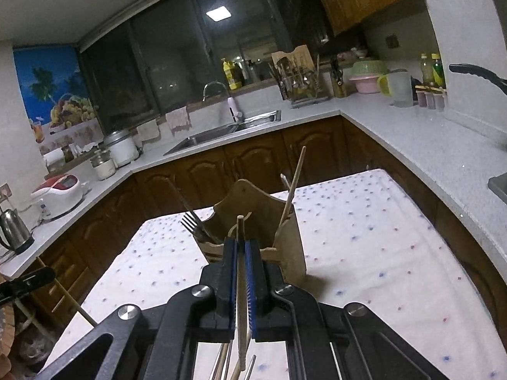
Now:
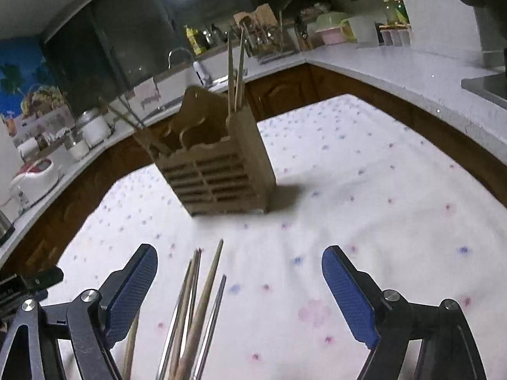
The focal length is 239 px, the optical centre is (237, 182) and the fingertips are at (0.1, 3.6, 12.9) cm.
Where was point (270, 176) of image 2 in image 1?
[302, 268]
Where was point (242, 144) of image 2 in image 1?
[285, 252]
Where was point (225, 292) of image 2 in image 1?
[254, 368]
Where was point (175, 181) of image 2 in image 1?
[214, 263]
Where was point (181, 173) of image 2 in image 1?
[223, 259]
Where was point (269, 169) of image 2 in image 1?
[302, 261]
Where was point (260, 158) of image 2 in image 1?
[297, 256]
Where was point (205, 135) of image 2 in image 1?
[250, 231]
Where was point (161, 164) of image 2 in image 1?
[205, 248]
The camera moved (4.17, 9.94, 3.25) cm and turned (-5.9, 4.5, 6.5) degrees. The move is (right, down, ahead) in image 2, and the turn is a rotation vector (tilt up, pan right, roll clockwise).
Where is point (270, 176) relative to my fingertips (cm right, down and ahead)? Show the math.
Same point in image 1: (302, 268)
Lens distortion: too large to triangulate
Depth by eye ≈ 34.0 cm
Right of the camera = (x - centre x) · depth / focal length = (270 - 237) · 34.0 / 239 = 4.7 cm
Down from the camera = (y - centre y) · depth / focal length = (176 - 182) · 34.0 / 239 = -0.9 cm
From the fingertips = (right, down, depth) - fingertips = (4.7, -0.9, 34.0) - (0.1, 3.6, 12.9) = (4.6, -4.5, 21.1) cm
Would closing now pinch that exact spot? no
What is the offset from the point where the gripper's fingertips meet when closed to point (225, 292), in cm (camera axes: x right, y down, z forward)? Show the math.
Same point in image 1: (254, 368)
Lens distortion: too large to triangulate
Depth by eye ≈ 23.5 cm
Right of the camera ≈ -1.4 cm
Down from the camera ≈ 11.8 cm
From the fingertips = (right, down, depth) - fingertips = (-1.4, 11.8, 23.5) - (0.1, 3.6, 12.9) = (-1.5, 8.2, 10.6) cm
Would closing now pinch that exact spot? no
